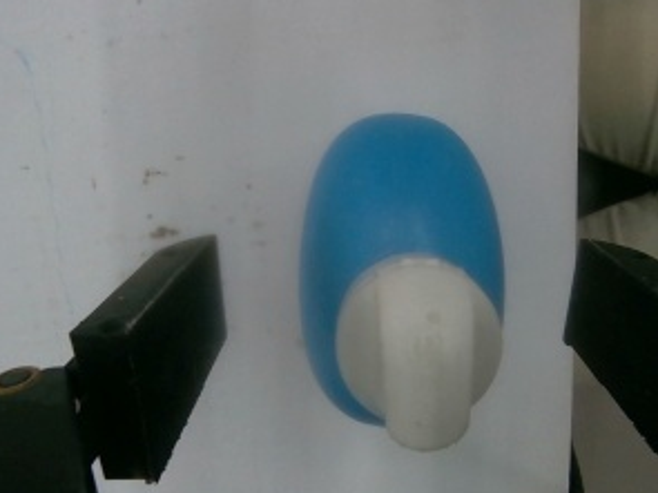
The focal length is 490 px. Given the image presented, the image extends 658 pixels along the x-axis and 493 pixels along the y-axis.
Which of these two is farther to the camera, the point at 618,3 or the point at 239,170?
the point at 618,3

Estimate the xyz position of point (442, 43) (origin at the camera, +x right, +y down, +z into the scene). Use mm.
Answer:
(62, -110, 260)

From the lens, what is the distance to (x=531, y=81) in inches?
10.29

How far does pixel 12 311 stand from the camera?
0.29m

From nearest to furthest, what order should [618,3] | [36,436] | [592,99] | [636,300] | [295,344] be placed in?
[36,436] → [636,300] → [295,344] → [618,3] → [592,99]

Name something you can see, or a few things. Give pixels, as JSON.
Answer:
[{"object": "blue bottle", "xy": [400, 259]}]

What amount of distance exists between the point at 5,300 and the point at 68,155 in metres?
0.10

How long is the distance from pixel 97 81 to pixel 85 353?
246mm

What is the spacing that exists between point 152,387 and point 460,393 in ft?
0.17

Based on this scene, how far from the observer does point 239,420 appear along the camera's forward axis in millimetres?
298

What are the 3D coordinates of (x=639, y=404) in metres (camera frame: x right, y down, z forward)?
(0.054, 0.028, 0.081)

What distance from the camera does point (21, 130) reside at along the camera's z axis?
0.28 m

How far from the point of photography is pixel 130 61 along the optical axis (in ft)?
0.88

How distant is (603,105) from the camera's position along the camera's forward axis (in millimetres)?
398

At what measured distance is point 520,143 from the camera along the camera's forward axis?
0.27 metres

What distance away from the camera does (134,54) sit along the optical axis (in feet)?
0.88

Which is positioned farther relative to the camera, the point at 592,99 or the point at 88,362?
the point at 592,99

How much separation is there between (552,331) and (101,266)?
268 millimetres
